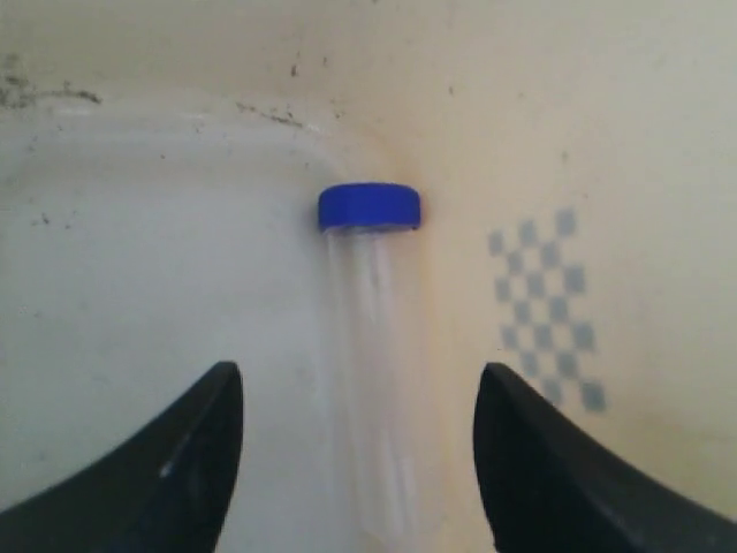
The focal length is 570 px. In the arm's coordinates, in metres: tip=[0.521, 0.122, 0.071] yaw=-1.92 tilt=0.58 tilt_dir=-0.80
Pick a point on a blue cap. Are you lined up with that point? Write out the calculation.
Blue cap: pixel (387, 206)
Spot straight below the gripper: (304, 381)
Offset right in the picture ≈ 0.024 m
Offset up in the picture ≈ 0.057 m
Picture right, in the arm's axes = (cos(yaw), sin(yaw)) = (cos(-1.92), sin(-1.92)) = (-0.342, -0.940)
Picture up, in the arm's axes = (-sin(yaw), cos(yaw)) = (0.940, -0.342)
Move = offset right × picture right + offset up × picture up = 0.024 × (-0.342, -0.940) + 0.057 × (0.940, -0.342) = (0.045, -0.042) m
Target = tip + move = (0.521, 0.122) + (0.045, -0.042) = (0.566, 0.080) m
Distance to move = √(0.045² + (-0.042)²) = 0.062 m
Lined up (within 0.02 m)? 0.062 ≥ 0.02, so no
